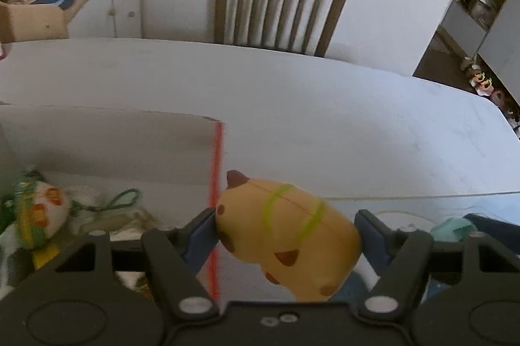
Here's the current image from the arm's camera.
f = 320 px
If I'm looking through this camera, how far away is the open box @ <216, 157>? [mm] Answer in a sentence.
Along the camera's viewing axis, the open box @ <216, 157> is 258 millimetres out.
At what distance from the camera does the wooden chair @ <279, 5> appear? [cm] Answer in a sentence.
The camera sees the wooden chair @ <279, 5> at a depth of 107.2 centimetres.
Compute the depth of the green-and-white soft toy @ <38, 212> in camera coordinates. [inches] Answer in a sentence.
The green-and-white soft toy @ <38, 212> is at a depth of 8.5 inches.
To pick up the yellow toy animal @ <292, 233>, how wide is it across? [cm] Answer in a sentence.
From the image, the width of the yellow toy animal @ <292, 233> is estimated at 3.9 centimetres.
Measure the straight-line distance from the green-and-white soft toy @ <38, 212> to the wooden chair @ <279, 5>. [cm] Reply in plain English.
Straight-line distance, the green-and-white soft toy @ <38, 212> to the wooden chair @ <279, 5>: 103.9 centimetres.
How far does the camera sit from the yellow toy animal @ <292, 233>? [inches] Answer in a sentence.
From where the picture was taken, the yellow toy animal @ <292, 233> is about 4.8 inches away.
